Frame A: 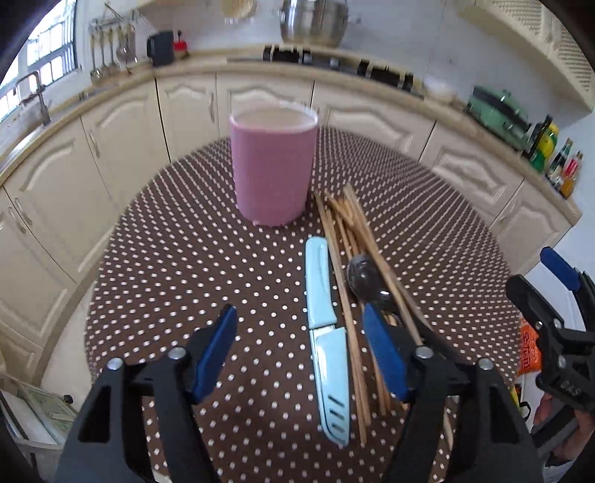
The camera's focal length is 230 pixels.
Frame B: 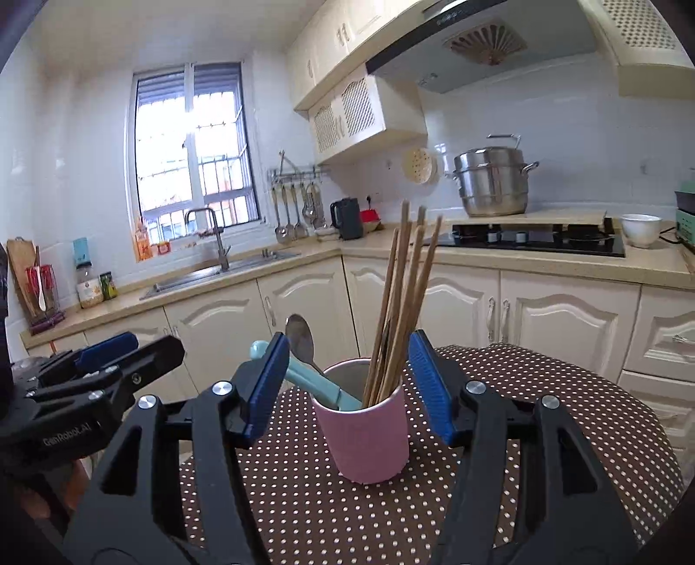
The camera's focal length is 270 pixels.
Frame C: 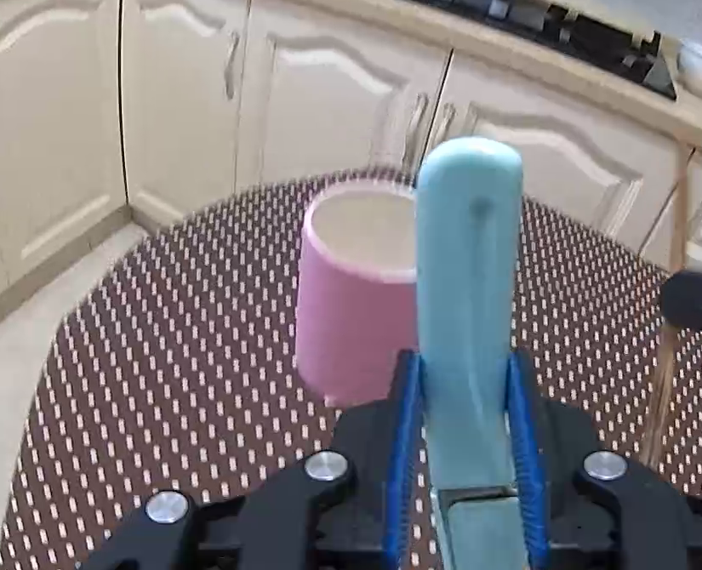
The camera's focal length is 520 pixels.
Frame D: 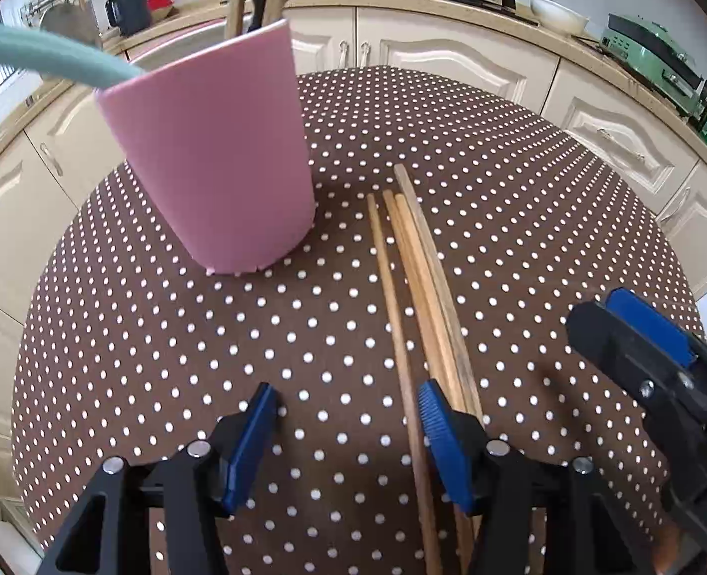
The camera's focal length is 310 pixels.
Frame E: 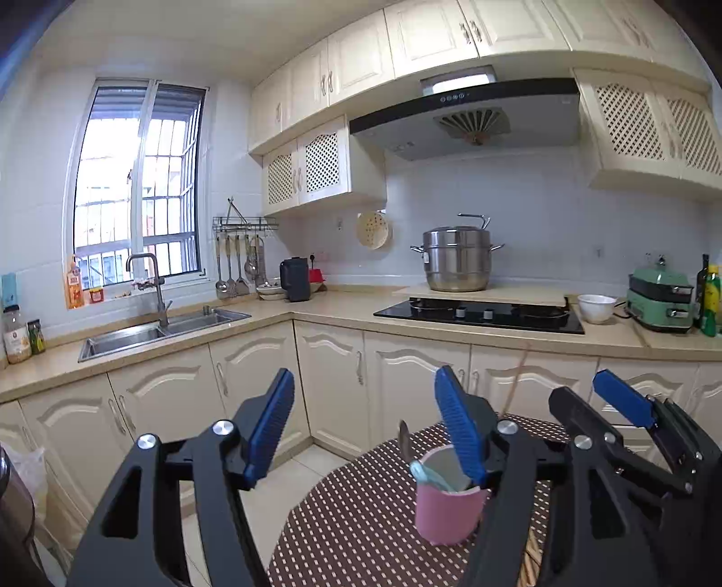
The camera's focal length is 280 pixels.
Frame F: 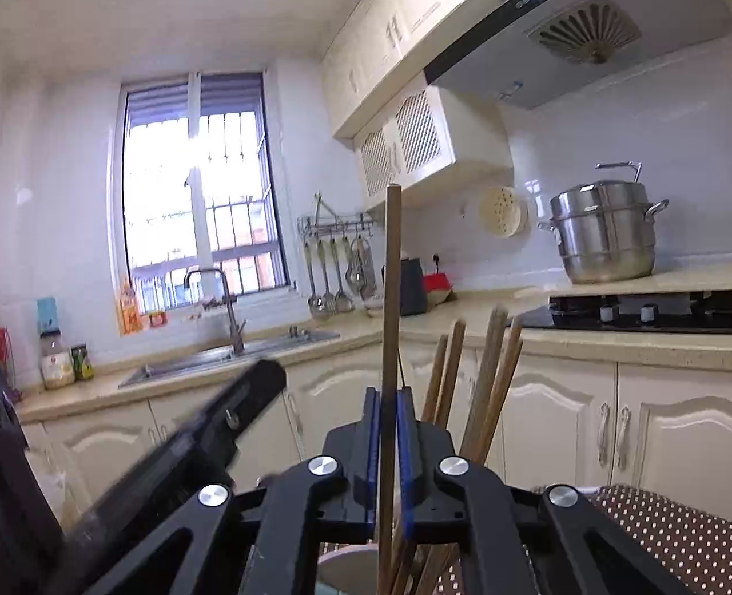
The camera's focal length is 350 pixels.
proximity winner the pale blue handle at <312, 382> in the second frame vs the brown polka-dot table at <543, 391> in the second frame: the pale blue handle
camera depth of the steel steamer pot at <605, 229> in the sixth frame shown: 0.69 m
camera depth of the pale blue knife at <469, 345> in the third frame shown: 0.11 m
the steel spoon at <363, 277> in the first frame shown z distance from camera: 0.19 m
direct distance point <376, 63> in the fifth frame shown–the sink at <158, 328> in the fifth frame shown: 1.56 m
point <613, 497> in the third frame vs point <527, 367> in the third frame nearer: point <613, 497> in the third frame
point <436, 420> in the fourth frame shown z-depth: 0.10 m
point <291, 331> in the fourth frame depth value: 0.13 m
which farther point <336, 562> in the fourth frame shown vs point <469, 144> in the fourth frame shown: point <469, 144> in the fourth frame shown
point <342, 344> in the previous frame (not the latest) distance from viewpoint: 1.10 m
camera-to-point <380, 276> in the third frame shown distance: 0.24 m
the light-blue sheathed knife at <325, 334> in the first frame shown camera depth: 0.18 m
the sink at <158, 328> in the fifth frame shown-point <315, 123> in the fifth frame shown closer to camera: the sink at <158, 328> in the fifth frame shown
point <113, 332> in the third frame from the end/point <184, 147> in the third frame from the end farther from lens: point <113, 332> in the third frame from the end
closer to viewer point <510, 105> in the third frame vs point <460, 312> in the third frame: point <460, 312> in the third frame
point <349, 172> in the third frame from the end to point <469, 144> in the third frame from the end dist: 0.10 m
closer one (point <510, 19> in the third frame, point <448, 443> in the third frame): point <448, 443> in the third frame
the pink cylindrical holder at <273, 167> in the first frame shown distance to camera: 0.19 m
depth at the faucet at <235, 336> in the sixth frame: 1.41 m
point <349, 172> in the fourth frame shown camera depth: 0.18 m
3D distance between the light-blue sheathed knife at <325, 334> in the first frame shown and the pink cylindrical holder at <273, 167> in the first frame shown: 0.15 m
